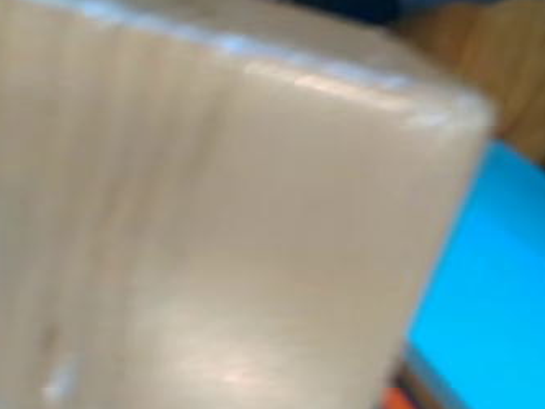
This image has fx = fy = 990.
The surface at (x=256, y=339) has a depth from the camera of 6.6 inches.
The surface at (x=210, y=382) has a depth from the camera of 6.6 inches.
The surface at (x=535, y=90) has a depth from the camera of 38.4 inches.
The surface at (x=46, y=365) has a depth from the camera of 6.1 inches.
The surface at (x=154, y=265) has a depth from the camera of 6.2 inches.
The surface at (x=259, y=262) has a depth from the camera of 6.4 inches.
